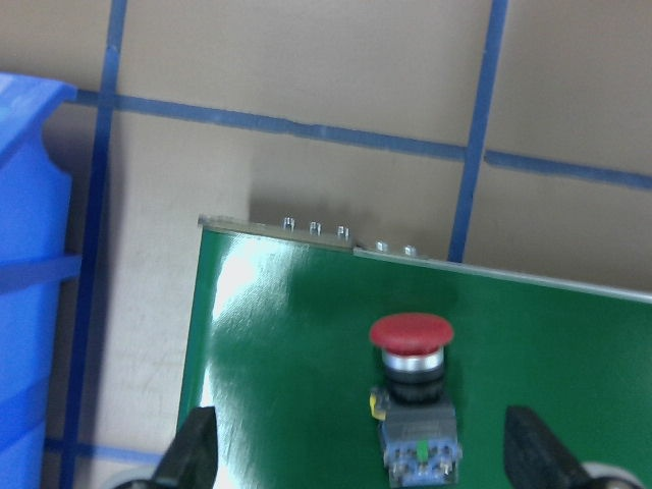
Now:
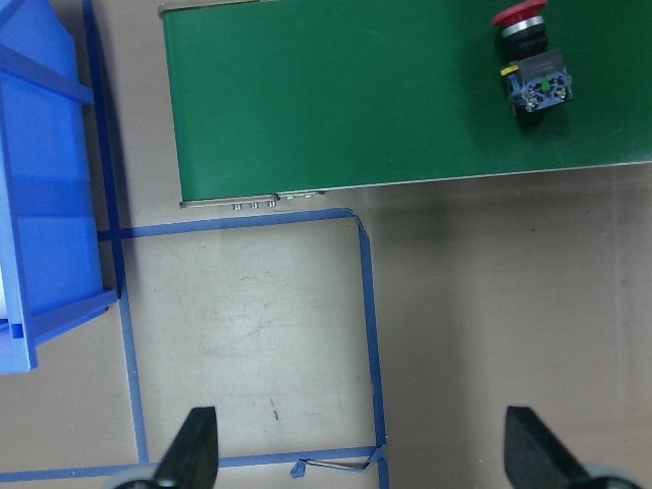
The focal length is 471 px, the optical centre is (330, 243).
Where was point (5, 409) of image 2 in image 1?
out of view
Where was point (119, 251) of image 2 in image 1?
[70, 470]
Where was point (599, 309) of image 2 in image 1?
out of view
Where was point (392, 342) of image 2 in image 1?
out of view
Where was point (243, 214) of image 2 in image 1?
hidden
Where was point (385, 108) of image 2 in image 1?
[493, 439]
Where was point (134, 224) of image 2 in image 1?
[98, 442]
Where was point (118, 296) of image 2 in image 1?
out of view
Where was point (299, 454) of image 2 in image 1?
out of view
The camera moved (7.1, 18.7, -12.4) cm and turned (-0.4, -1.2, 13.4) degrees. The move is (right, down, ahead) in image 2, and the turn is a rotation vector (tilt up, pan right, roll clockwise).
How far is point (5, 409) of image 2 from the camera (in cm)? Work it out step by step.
Match in image 1: out of view, so can't triangulate
Depth by eye ≈ 47.2 cm
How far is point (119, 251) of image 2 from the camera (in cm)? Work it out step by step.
Match in image 1: (70, 470)
Lens distortion: small
Corrected for the turn = (70, 470) rotated by (0.4, 1.2, -13.4) degrees = (142, 516)
Shift in y = 516 - 251 = 265 px
Pixels from centre = 516 - 243 = 273 px
Depth = (focal length * move down - pixels from centre * move ahead) / shift = (471 * 18.7 - 273 * (-12.4)) / 265 = (8807.7 - (-3385.2)) / 265 = 12192.9 / 265 = 46.0 cm
